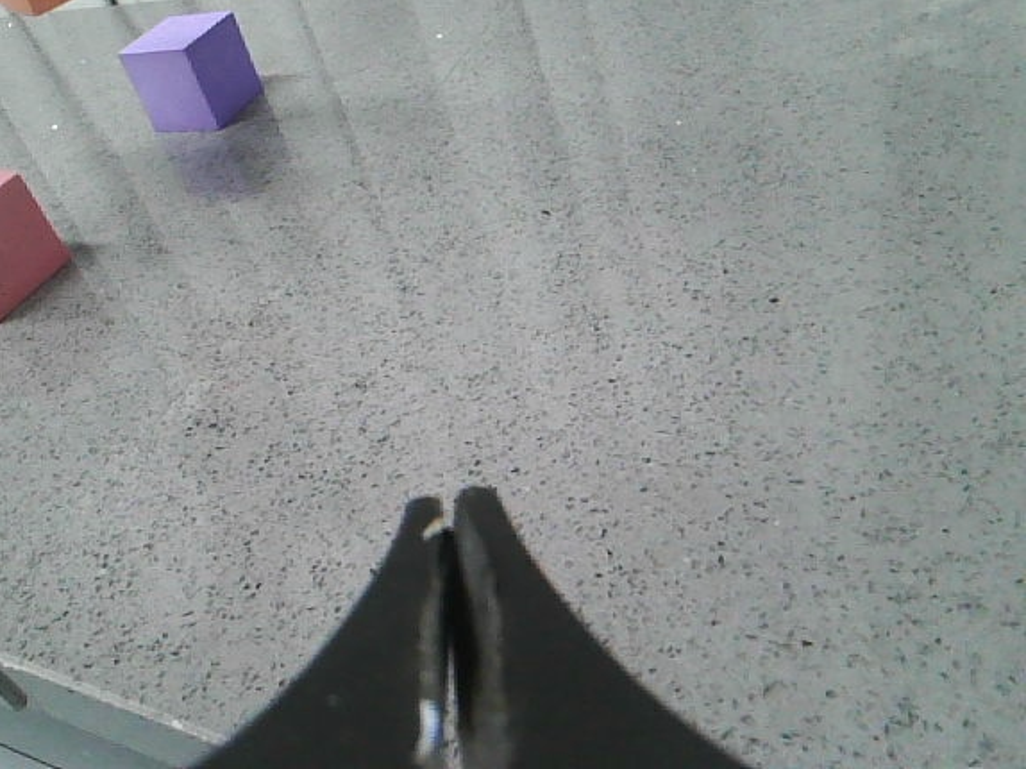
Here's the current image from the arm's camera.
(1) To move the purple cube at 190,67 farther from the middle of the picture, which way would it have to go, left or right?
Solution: left
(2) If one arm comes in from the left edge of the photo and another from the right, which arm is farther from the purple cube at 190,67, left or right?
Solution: right
